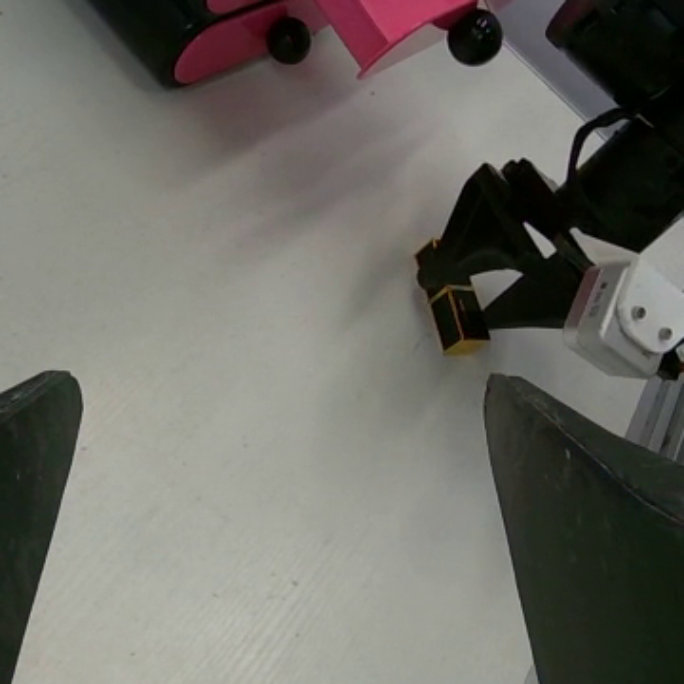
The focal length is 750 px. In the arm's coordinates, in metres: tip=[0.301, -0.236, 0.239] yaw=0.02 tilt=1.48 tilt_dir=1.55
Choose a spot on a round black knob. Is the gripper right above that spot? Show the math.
Round black knob: pixel (474, 38)
Going straight down, the gripper lands at: (70, 602)
Gap right in the image ~ 0.147 m
Gap up in the image ~ 0.293 m
Image right, in the arm's axes = (cos(yaw), sin(yaw)) = (cos(0.02), sin(0.02)) = (1.000, 0.020)
Image up, in the arm's axes = (-sin(yaw), cos(yaw)) = (-0.020, 1.000)
Move = gap right * image right + gap up * image up = 0.147 * (1.000, 0.020) + 0.293 * (-0.020, 1.000) = (0.141, 0.296) m
Goal = tip + move = (0.301, -0.236) + (0.141, 0.296) = (0.442, 0.060) m
Distance to move = sqrt(0.141**2 + 0.296**2) = 0.328 m
Lined up (within 0.02 m)? 0.328 >= 0.02, so no
